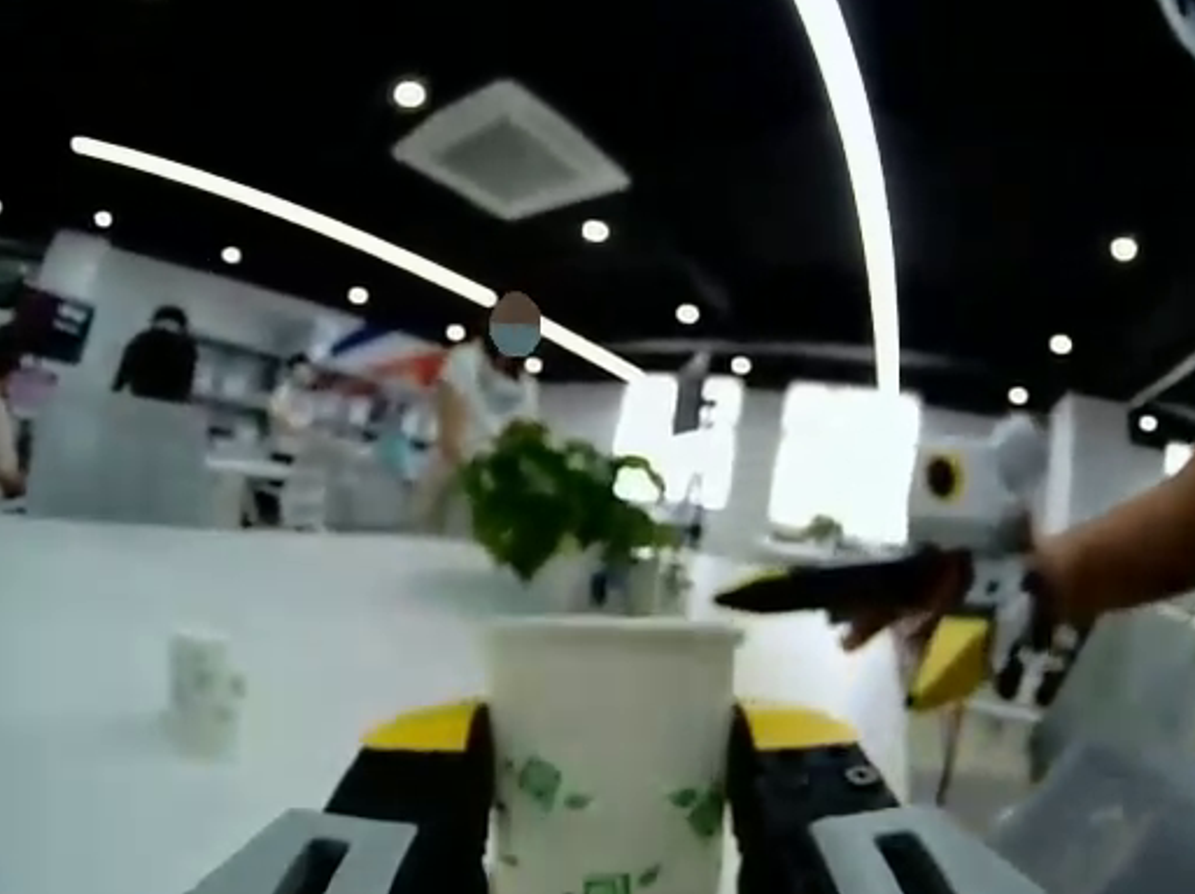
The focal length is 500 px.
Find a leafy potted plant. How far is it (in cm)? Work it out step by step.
Location: (553, 522)
Endpoints: (492, 556), (627, 457)
Span in the image = sqrt((627 - 492)**2 + (556 - 457)**2) = 167 px
Actual span ~ 27.0 cm
Distance = focal length * actual span / span in the image = 500 * 27.0 / 167 = 80.8 cm
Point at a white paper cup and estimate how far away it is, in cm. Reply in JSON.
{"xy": [206, 701], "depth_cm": 22.1}
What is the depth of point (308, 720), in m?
0.309
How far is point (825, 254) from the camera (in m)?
2.954
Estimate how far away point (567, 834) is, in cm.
9.3
